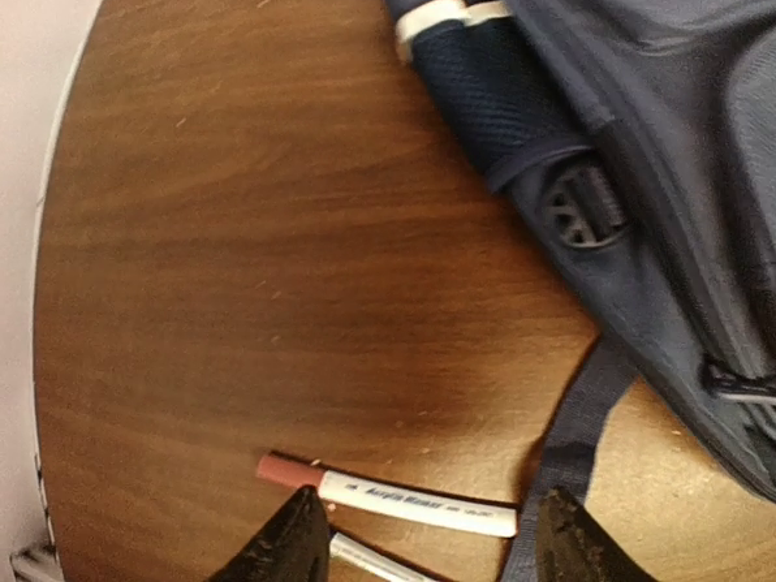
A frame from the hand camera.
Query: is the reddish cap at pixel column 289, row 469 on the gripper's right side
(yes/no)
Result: No.
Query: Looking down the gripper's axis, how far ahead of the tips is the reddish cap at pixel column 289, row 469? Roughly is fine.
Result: Estimated 7 centimeters.
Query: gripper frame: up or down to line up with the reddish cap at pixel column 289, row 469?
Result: It's down in the gripper's frame.
